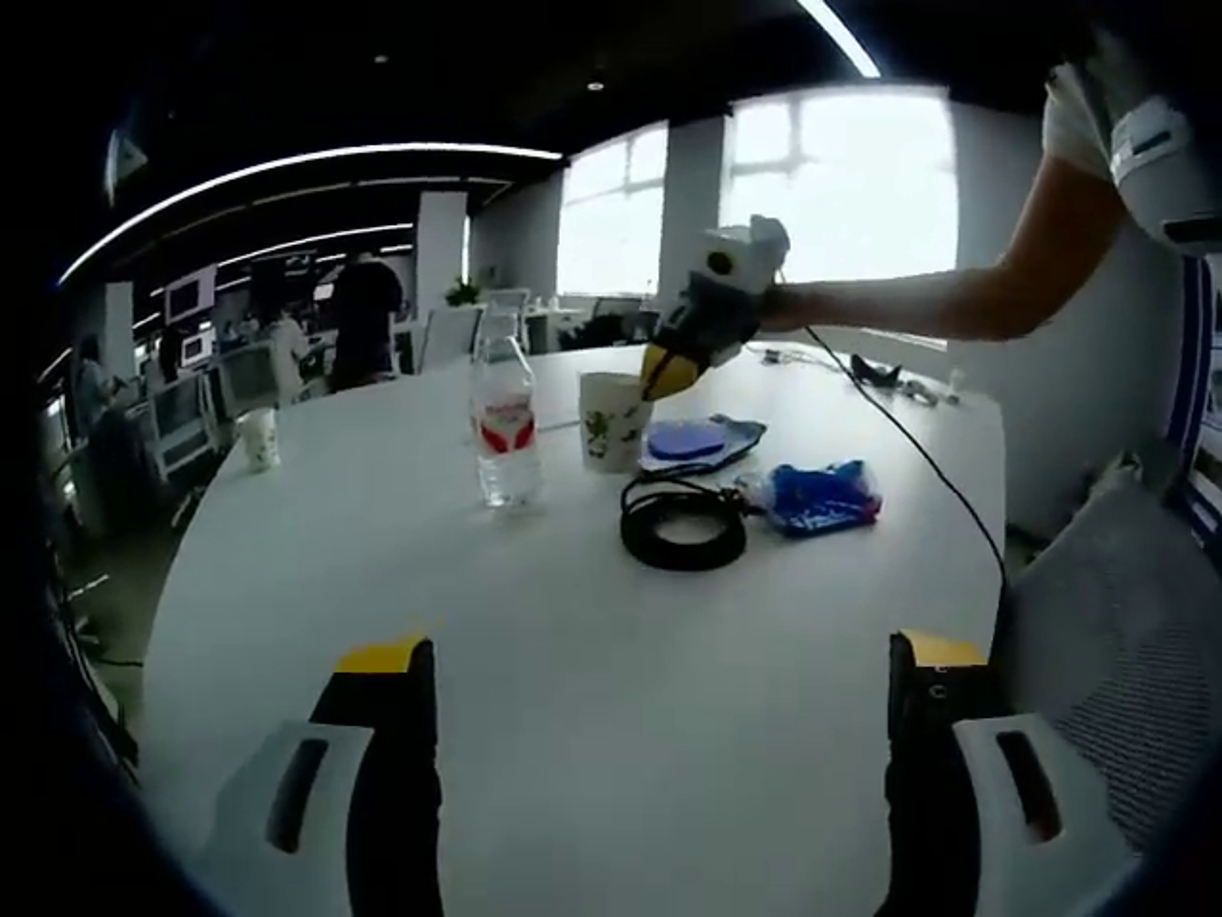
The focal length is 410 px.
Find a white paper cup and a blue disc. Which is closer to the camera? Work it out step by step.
White paper cup: at (611, 423), depth ≈ 33.1 cm
Blue disc: at (692, 440), depth ≈ 51.0 cm
Compare the depths: 33.1 < 51.0
Closer: white paper cup
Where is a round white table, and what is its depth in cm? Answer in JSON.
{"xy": [573, 728], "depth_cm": 17.2}
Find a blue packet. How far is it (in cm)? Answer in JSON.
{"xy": [818, 497], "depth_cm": 38.6}
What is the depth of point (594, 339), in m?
2.785
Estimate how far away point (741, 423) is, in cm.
56.0
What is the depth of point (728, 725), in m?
0.178
